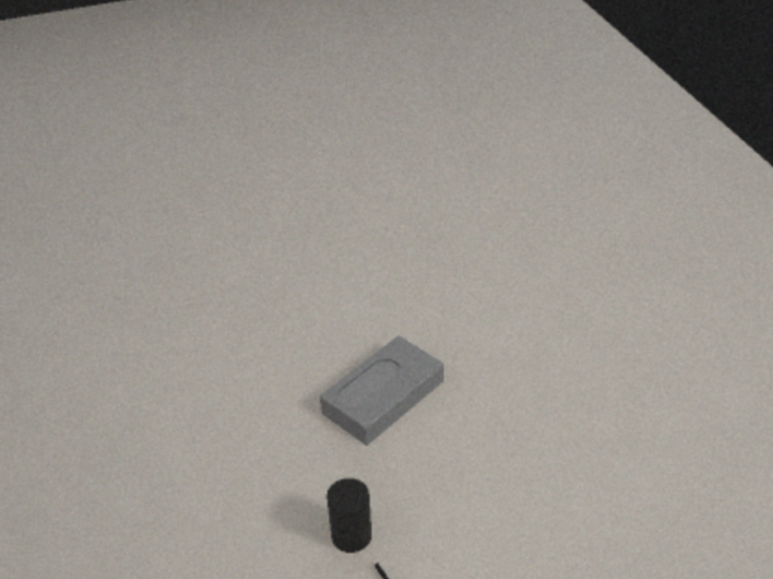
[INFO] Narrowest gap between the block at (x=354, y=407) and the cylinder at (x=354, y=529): 7.0 centimeters
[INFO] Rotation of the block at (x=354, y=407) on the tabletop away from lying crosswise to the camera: 47 deg
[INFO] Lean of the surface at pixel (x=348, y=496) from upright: 90 deg
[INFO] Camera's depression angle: 41 deg
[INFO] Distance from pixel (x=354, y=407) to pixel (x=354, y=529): 12.0 centimeters
